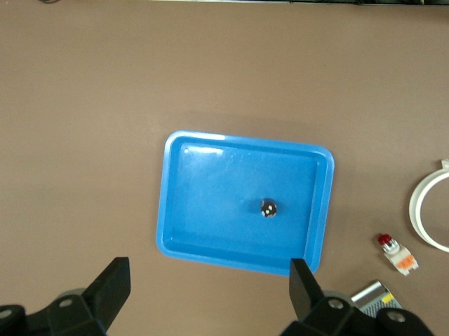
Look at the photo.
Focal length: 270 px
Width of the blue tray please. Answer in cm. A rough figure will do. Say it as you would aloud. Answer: Thirty-three centimetres
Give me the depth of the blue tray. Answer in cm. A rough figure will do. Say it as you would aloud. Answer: Fifty-seven centimetres
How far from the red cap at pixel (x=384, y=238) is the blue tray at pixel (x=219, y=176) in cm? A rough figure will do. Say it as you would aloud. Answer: Thirty-five centimetres
